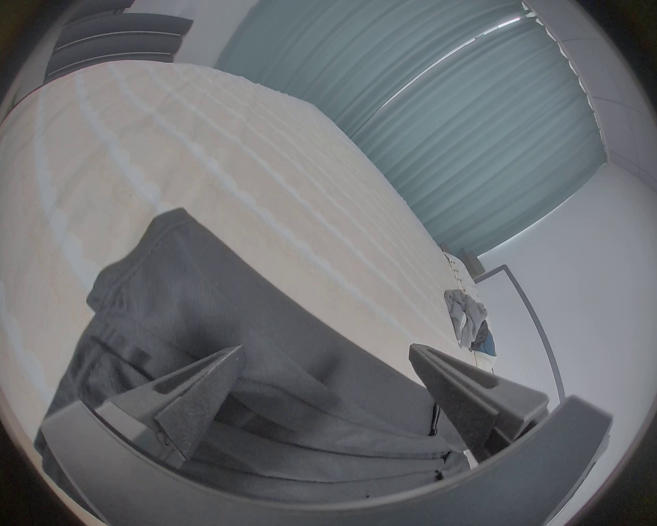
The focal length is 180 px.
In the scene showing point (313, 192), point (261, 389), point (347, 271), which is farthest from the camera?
point (313, 192)

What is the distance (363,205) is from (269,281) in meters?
0.350

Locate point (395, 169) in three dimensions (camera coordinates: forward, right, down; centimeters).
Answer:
(131.1, 56.1, -78.3)

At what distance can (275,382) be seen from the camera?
4.12 inches

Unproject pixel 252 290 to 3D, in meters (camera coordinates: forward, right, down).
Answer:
(0.128, -0.057, 0.020)

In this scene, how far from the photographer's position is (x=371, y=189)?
579mm

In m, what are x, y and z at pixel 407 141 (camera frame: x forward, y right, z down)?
(1.156, 0.628, -0.964)

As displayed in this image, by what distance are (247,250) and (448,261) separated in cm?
154.0

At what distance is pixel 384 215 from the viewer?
51.2 cm

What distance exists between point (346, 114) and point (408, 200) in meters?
0.883

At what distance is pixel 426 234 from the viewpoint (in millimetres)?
1084

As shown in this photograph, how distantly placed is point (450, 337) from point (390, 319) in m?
0.364

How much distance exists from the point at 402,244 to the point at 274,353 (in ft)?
1.573

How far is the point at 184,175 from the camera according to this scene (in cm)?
13.1

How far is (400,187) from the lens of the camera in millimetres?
1388

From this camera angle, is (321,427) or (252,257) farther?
(252,257)

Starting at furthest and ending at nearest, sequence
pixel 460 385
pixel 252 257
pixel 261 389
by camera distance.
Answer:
pixel 252 257
pixel 261 389
pixel 460 385

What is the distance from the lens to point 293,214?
0.218 m

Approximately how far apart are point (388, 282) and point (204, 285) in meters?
0.279

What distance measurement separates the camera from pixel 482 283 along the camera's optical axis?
1288 mm

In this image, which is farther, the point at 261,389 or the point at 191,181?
the point at 191,181

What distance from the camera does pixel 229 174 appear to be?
17.3 centimetres

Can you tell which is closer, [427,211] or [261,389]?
[261,389]
